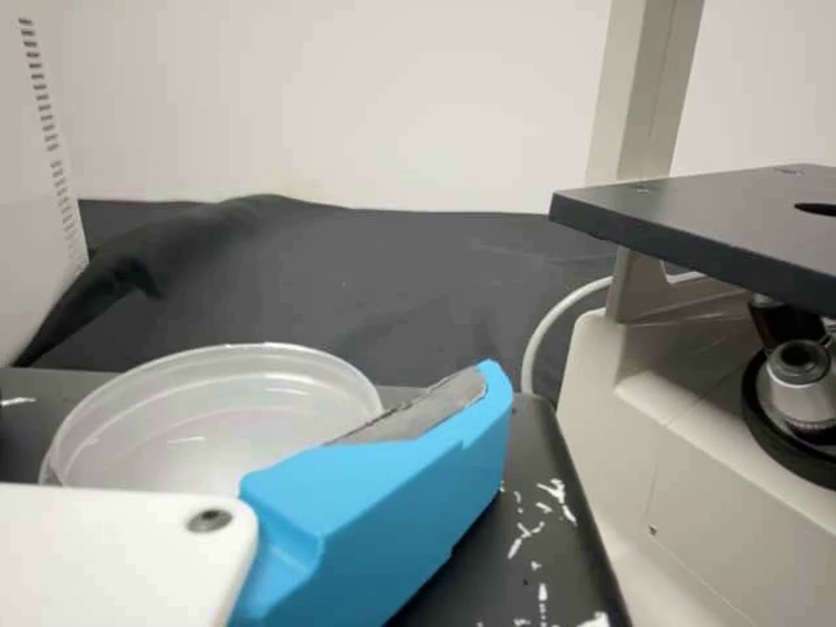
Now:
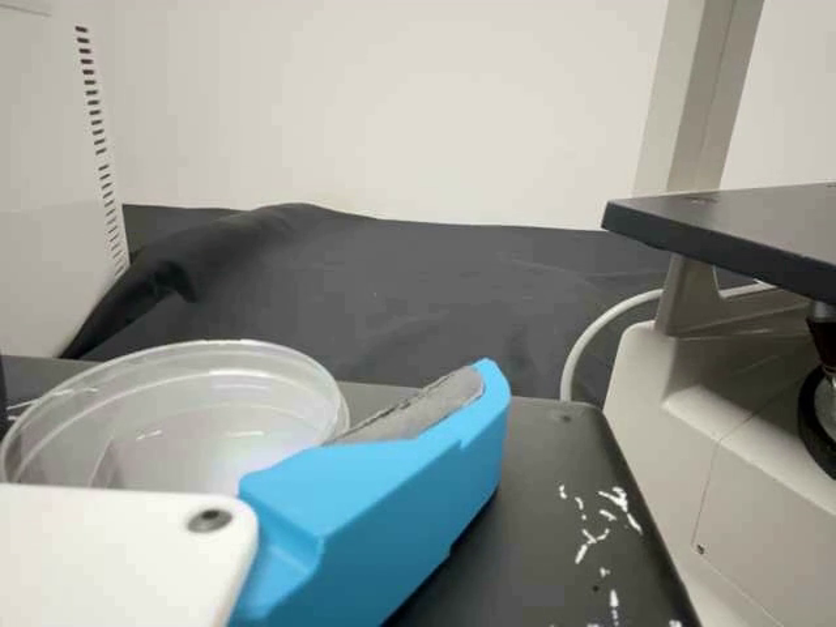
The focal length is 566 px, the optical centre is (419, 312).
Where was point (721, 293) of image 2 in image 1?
[669, 279]
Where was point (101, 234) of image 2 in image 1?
[57, 232]
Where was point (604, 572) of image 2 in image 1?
[535, 566]
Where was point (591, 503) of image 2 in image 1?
[529, 495]
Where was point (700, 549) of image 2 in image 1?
[652, 530]
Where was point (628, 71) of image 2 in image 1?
[594, 53]
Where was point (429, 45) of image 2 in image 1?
[394, 29]
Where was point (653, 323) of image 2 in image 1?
[604, 310]
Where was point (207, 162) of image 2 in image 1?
[171, 153]
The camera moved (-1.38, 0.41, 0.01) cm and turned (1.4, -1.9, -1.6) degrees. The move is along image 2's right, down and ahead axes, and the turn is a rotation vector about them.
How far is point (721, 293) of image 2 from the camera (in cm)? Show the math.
Same point in image 1: (669, 279)
Lens distortion: small
Corrected for the turn = (669, 279) rotated by (-1.4, 1.9, 1.6) degrees = (692, 300)
Disparity in x = 692 − 721 = -29 px
Pixels from centre = 692 − 419 = 273 px
Depth = (focal length × move right − pixels from centre × move ahead) ÷ disparity = (566 × (-1.38) − 273 × 0.01) ÷ (-29) = (-781.08 − 2.73) ÷ (-29) = -783.81 ÷ (-29) = 27.0 cm
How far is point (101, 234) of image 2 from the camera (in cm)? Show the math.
Same point in image 1: (57, 232)
Lens distortion: small
Corrected for the turn = (57, 232) rotated by (-1.4, 1.9, 1.6) degrees = (86, 238)
Disparity in x = 86 − 101 = -15 px
Pixels from centre = 86 − 419 = -333 px
Depth = (focal length × move right − pixels from centre × move ahead) ÷ disparity = (566 × (-1.38) − (-333) × 0.01) ÷ (-15) = (-781.08 − (-3.33)) ÷ (-15) = -777.75 ÷ (-15) = 51.9 cm
